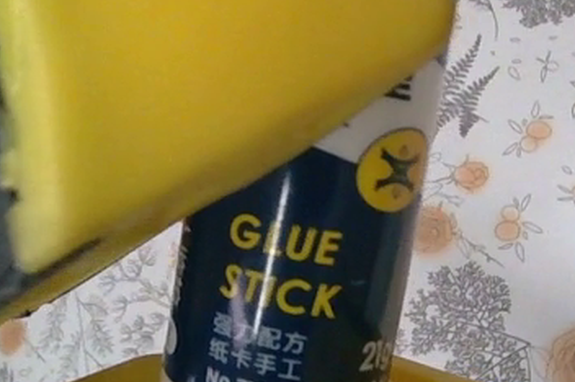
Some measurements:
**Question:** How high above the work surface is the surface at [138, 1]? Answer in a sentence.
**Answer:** The surface at [138, 1] is 324 mm above the work surface.

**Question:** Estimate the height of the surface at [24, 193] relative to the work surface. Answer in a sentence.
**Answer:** Measured up from the work surface, the surface at [24, 193] is at 323 mm.

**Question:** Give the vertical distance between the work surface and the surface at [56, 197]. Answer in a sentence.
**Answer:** The surface at [56, 197] is 322 mm above the work surface.

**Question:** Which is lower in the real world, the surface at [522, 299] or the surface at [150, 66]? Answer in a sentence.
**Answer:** The one that's lower is the surface at [522, 299].

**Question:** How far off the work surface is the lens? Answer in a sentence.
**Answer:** The lens's height over the work surface is 348 mm.

